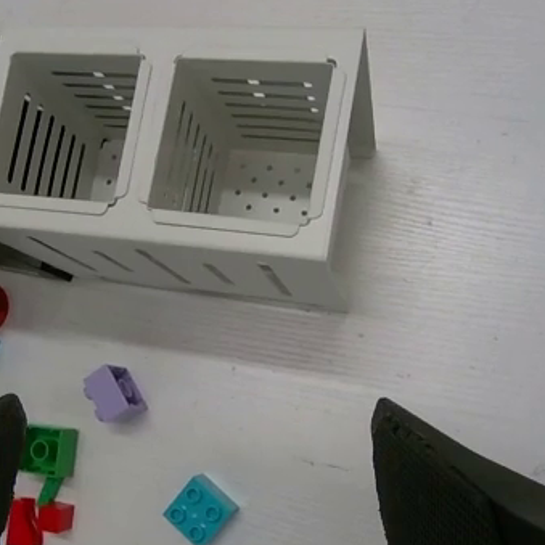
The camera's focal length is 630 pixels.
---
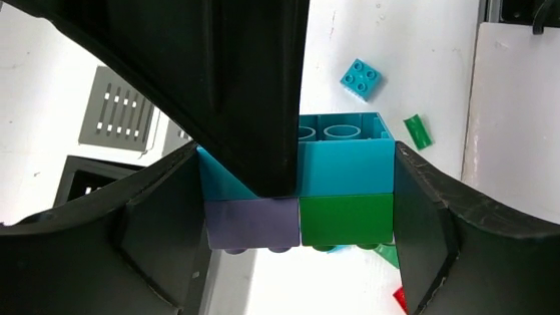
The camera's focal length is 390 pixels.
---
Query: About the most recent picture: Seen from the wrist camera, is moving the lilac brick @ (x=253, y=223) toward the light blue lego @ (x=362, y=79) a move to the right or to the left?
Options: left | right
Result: right
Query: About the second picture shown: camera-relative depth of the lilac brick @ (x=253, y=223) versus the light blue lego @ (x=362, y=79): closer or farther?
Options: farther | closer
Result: closer
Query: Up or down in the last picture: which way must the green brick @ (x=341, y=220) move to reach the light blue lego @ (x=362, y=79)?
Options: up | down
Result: up
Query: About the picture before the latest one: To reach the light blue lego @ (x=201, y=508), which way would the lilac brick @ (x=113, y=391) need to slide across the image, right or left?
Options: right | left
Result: right
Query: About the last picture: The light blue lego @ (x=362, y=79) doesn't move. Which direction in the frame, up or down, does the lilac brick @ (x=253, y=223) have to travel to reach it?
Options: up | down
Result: up
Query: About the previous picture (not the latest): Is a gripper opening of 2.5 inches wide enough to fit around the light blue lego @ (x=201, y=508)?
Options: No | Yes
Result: Yes
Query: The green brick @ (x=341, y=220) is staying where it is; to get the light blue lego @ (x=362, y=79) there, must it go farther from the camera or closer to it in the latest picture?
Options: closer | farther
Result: closer
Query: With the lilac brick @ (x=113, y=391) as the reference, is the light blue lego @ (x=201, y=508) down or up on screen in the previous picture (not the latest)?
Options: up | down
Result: down
